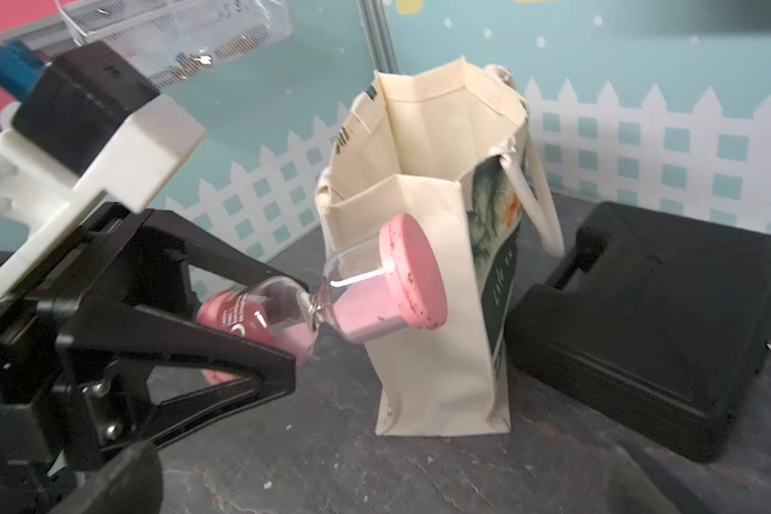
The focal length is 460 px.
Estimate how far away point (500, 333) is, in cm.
42.8
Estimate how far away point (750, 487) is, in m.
0.349
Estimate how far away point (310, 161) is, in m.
0.896
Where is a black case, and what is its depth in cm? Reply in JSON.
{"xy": [646, 328], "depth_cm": 40.8}
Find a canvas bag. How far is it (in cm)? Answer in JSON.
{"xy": [433, 144], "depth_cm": 55.9}
